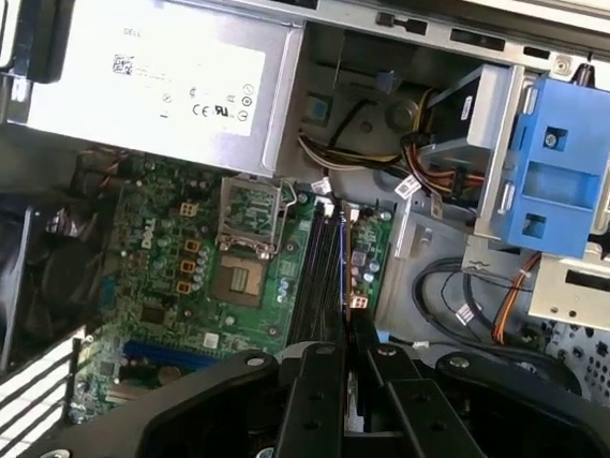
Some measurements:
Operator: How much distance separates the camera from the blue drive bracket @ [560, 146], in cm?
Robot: Somewhere near 20.6 centimeters.
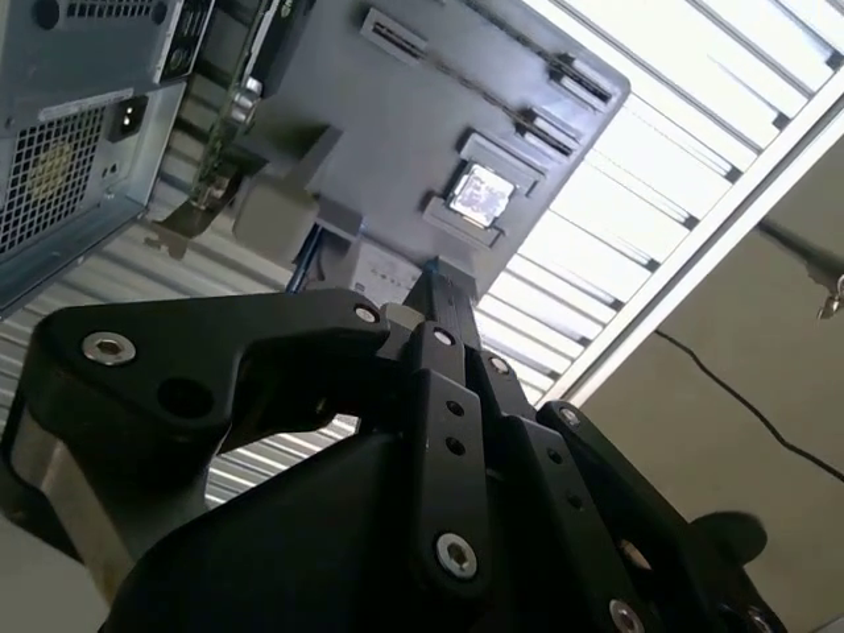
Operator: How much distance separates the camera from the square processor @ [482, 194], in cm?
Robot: Somewhere near 33.8 centimeters.
